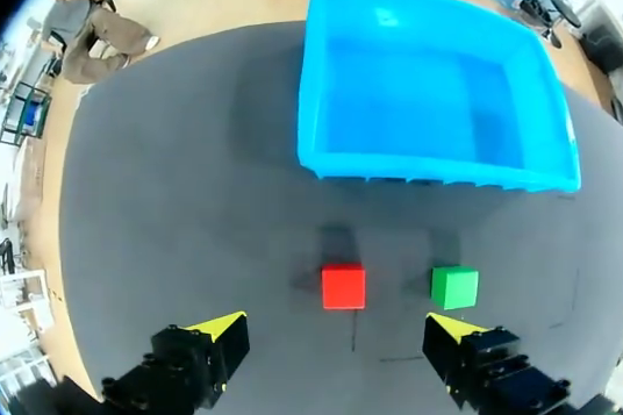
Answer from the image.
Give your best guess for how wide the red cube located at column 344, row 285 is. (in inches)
roughly 1.2 inches

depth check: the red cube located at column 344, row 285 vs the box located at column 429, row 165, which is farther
the red cube

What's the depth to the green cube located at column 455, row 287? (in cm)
roughly 16.8 centimeters

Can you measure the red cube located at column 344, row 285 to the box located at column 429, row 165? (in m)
roughly 0.099 meters

